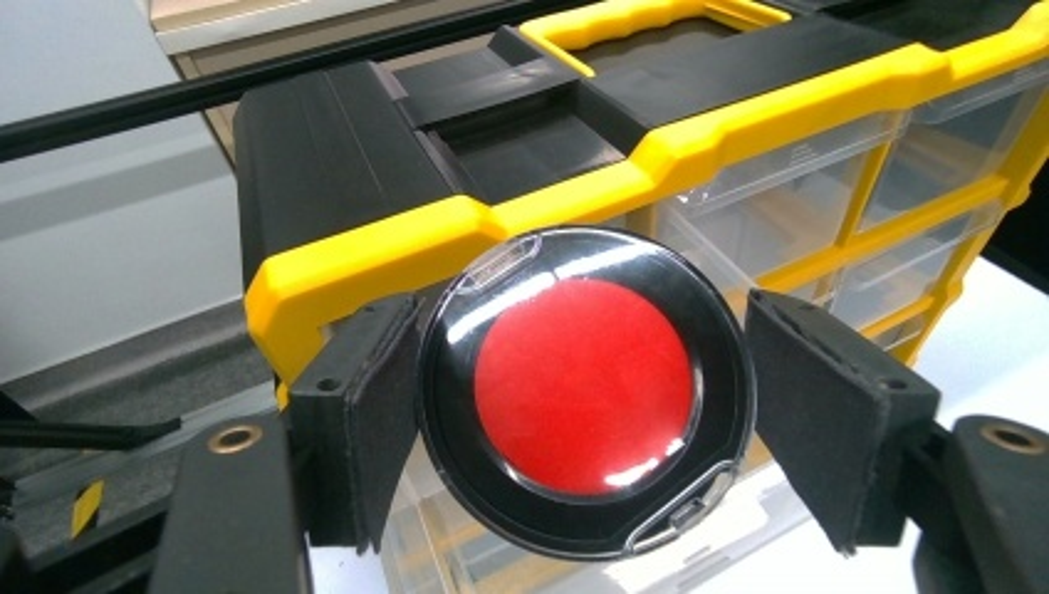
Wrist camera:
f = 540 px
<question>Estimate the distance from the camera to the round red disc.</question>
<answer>About 79 millimeters</answer>
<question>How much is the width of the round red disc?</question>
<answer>About 31 millimeters</answer>
